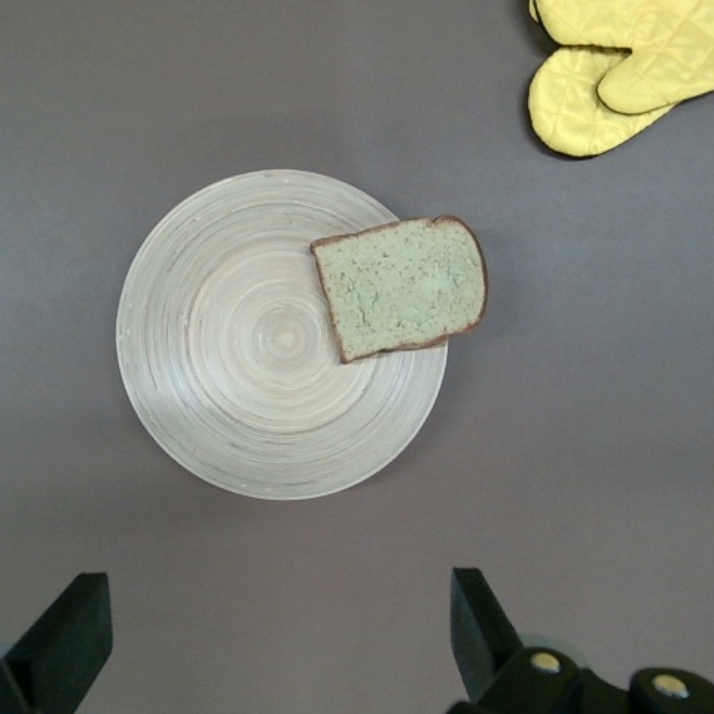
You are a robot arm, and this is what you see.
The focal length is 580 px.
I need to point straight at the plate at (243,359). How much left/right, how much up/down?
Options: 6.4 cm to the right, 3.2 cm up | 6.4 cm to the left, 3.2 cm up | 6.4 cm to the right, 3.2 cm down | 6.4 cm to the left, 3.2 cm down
6.4 cm to the left, 3.2 cm up
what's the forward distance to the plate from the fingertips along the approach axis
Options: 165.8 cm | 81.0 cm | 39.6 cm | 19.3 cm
39.6 cm
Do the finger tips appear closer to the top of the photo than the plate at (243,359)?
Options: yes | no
no
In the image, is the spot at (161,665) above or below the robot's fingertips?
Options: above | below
below
